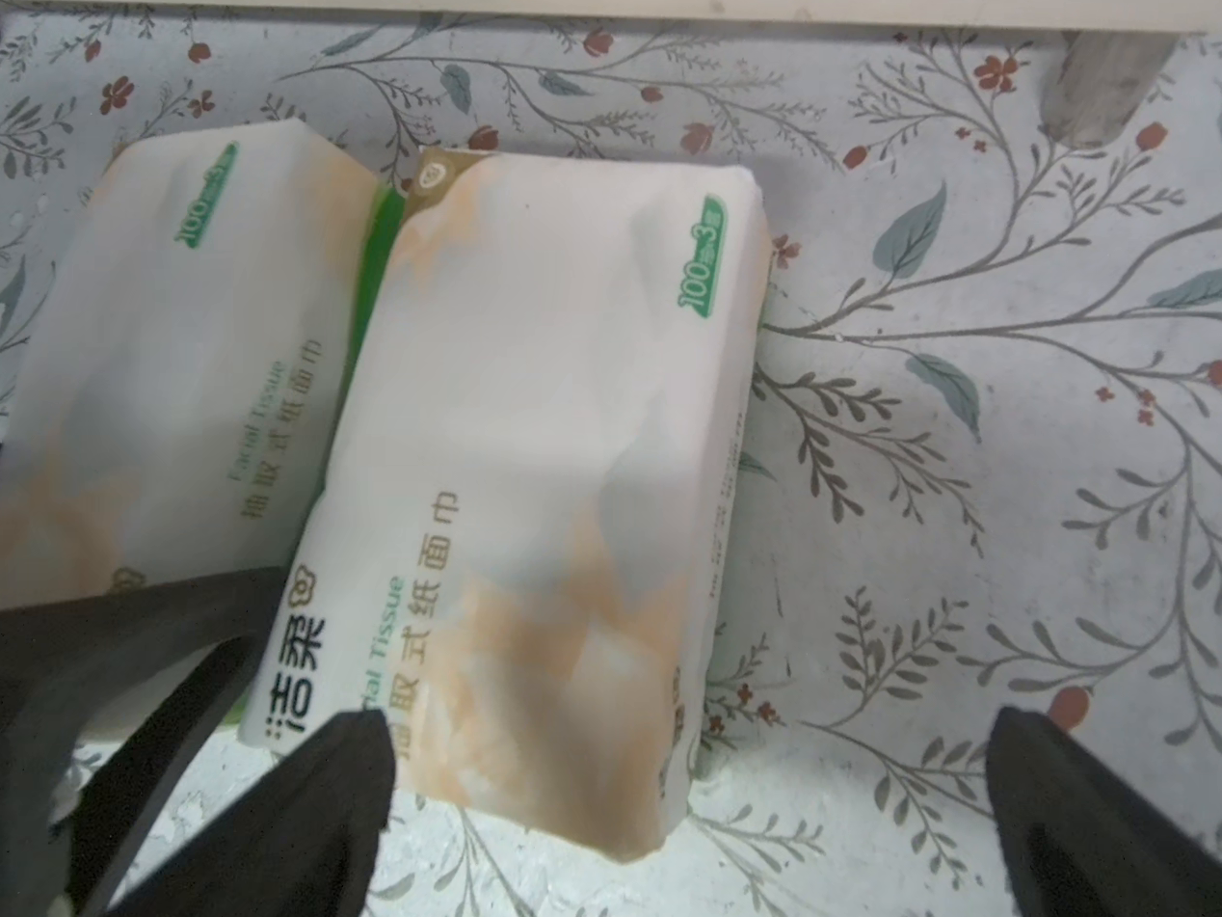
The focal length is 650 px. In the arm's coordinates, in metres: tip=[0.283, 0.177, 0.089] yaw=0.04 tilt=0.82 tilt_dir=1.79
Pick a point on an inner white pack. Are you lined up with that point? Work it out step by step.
Inner white pack: pixel (506, 579)
Spot straight below the gripper: (747, 702)
Error right in the image ≈ -0.040 m
Error up in the image ≈ 0.025 m
Image right, in the arm's axes = (cos(yaw), sin(yaw)) = (cos(0.04), sin(0.04)) = (0.999, 0.040)
Image up, in the arm's axes = (-sin(yaw), cos(yaw)) = (-0.040, 0.999)
Move = error right × image right + error up × image up = -0.040 × (0.999, 0.040) + 0.025 × (-0.040, 0.999) = (-0.041, 0.023) m
New position = tip + move = (0.283, 0.177) + (-0.041, 0.023) = (0.242, 0.200) m
Length of the move = √((-0.041)² + 0.023²) = 0.047 m
Lined up (within 0.02 m)? 0.047 ≥ 0.02, so no
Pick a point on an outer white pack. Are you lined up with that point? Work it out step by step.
Outer white pack: pixel (178, 390)
Spot straight below the gripper: (747, 702)
Error right in the image ≈ -0.119 m
Error up in the image ≈ 0.063 m
Image right, in the arm's axes = (cos(yaw), sin(yaw)) = (cos(0.04), sin(0.04)) = (0.999, 0.040)
Image up, in the arm's axes = (-sin(yaw), cos(yaw)) = (-0.040, 0.999)
Move = error right × image right + error up × image up = -0.119 × (0.999, 0.040) + 0.063 × (-0.040, 0.999) = (-0.121, 0.058) m
New position = tip + move = (0.283, 0.177) + (-0.121, 0.058) = (0.162, 0.235) m
Length of the move = √((-0.121)² + 0.058²) = 0.134 m
Lined up (within 0.02 m)? 0.134 ≥ 0.02, so no
